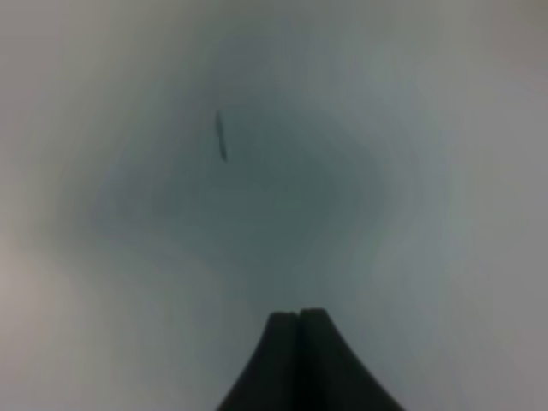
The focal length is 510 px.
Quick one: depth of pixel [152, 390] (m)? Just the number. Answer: 0.211
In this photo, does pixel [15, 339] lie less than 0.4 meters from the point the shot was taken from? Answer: yes
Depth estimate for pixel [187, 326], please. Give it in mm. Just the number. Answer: 213
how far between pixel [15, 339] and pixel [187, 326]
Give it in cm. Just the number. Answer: 6.3
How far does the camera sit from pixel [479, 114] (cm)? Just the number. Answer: 24.5
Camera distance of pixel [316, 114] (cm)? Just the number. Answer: 22.1
